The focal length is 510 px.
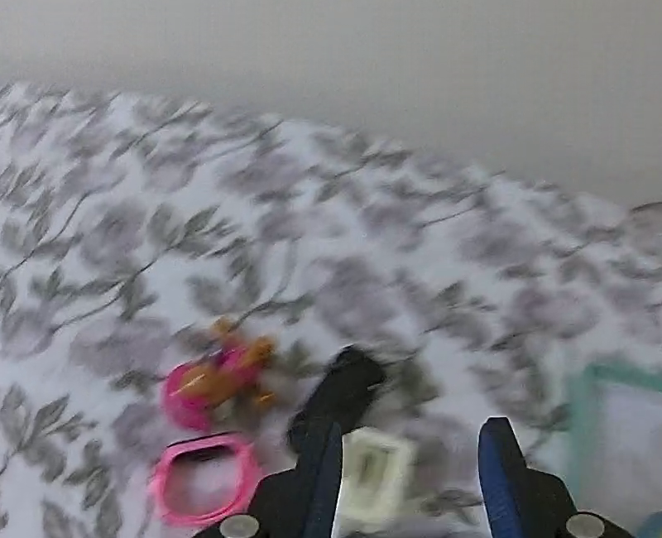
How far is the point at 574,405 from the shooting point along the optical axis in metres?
0.300

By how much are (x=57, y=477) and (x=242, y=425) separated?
0.418 feet

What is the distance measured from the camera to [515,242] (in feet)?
1.327

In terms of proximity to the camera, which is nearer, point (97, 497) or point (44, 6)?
point (97, 497)

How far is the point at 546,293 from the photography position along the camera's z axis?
14.55 inches

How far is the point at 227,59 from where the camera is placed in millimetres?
516

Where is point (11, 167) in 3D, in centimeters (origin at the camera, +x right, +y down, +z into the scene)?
(-34.3, -11.1, 45.8)

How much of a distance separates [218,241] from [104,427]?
0.551 feet

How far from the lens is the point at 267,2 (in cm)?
45.9

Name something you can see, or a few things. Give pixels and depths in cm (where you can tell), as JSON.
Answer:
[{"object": "black toy car", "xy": [338, 401], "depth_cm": 28.3}, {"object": "pink pup toy", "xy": [213, 384], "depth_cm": 27.3}, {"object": "pink watch band", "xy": [205, 479]}]

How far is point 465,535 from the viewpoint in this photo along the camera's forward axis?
9.98 inches

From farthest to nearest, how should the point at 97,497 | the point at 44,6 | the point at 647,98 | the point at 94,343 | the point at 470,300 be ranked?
the point at 44,6
the point at 647,98
the point at 470,300
the point at 94,343
the point at 97,497

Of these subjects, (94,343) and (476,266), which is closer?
(94,343)

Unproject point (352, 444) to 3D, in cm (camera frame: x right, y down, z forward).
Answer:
(1.0, 9.3, 26.2)

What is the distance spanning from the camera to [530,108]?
0.451 meters

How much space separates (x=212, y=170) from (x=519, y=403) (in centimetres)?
32.4

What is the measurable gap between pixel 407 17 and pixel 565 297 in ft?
0.949

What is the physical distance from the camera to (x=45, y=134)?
494 millimetres
